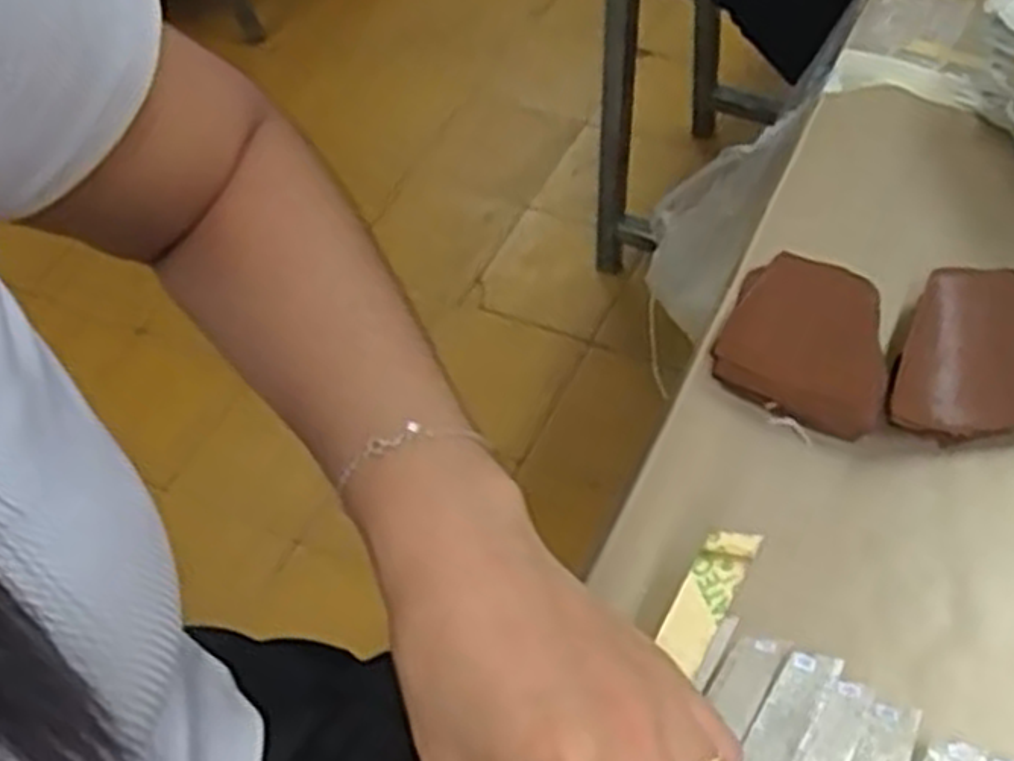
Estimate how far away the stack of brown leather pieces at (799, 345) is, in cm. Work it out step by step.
Endpoints: (718, 331), (883, 412)
True size ≈ 8.1 cm
Size in the image = sqrt((883 - 718)^2 + (412 - 331)^2) = 184 px
Focal length ≈ 1090 px
Depth = focal length * true size / size in the image = 1090 * 8.1 / 184 = 48.0 cm
